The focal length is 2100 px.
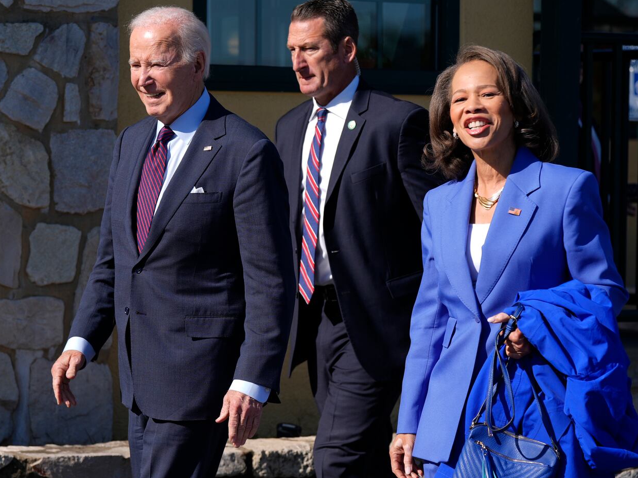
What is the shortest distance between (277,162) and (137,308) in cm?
60

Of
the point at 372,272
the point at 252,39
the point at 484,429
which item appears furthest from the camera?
the point at 252,39

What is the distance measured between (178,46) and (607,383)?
182 cm

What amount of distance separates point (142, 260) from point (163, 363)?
31 cm

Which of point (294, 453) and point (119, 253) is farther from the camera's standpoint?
point (294, 453)

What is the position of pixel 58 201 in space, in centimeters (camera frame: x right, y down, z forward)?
(-119, -17, 952)

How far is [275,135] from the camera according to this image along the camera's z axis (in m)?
8.80

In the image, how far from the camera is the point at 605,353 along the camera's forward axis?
17.0ft

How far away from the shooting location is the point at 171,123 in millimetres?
6441

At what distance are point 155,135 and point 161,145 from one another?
0.24m

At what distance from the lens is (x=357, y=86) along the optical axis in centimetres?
815

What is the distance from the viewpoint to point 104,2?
964cm

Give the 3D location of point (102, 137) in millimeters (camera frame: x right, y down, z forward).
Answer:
(-997, -468, 9646)

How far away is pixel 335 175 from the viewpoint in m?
7.74

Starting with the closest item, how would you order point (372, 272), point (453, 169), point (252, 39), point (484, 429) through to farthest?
point (484, 429)
point (453, 169)
point (372, 272)
point (252, 39)

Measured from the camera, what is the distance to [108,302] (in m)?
6.69

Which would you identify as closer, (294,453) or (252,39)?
(294,453)

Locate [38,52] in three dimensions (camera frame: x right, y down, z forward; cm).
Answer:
(-127, -85, 950)

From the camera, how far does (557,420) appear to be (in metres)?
5.20

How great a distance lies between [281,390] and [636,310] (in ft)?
6.84

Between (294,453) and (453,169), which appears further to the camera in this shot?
(294,453)

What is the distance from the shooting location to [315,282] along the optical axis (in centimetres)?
777

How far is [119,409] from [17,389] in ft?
1.93
